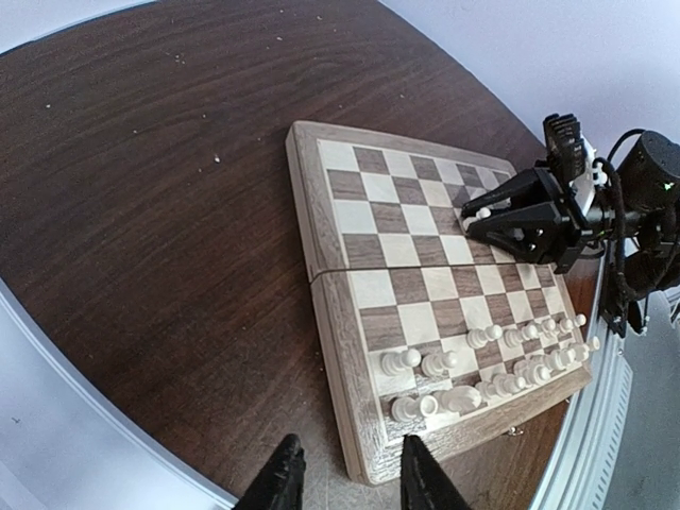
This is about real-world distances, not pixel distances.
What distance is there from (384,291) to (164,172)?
191mm

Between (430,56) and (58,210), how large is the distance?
573mm

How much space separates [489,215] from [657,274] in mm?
318

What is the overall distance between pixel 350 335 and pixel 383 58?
0.413 metres

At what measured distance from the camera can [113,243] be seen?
20.9 centimetres

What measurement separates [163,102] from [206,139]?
0.064 meters

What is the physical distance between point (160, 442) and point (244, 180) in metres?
0.203

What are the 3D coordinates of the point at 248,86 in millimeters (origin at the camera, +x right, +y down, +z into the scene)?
(-103, -182, 323)

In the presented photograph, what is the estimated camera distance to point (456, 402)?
0.209 meters

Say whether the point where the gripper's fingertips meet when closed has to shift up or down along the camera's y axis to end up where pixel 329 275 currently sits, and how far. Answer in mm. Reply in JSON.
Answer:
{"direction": "up", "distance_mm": 46}

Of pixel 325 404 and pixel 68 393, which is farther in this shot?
pixel 325 404

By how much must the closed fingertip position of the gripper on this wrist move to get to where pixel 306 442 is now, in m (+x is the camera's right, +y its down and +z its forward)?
(-0.029, 0.060, 0.117)

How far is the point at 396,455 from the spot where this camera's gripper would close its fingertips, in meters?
0.133

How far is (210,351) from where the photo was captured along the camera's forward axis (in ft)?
0.691

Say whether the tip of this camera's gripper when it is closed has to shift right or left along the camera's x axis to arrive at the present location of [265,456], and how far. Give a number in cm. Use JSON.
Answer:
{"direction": "left", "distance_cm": 5.3}

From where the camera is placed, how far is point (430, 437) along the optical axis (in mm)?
218

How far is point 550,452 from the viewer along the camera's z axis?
0.929ft

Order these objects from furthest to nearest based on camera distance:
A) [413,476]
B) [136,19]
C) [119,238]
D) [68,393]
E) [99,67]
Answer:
[136,19] → [99,67] → [119,238] → [68,393] → [413,476]

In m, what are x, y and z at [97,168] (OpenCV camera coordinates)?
(-0.196, -0.076, 0.224)

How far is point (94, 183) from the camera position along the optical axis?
0.717 feet

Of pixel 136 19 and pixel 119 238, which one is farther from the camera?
pixel 136 19

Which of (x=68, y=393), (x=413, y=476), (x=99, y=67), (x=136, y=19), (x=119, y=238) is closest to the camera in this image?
(x=413, y=476)

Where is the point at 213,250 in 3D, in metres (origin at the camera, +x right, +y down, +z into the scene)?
(-0.096, -0.011, 0.239)

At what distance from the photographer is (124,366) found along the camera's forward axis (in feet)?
0.601

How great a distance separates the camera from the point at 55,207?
0.651 feet

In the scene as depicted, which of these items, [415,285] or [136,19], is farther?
[136,19]

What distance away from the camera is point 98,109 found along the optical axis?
24.2 cm
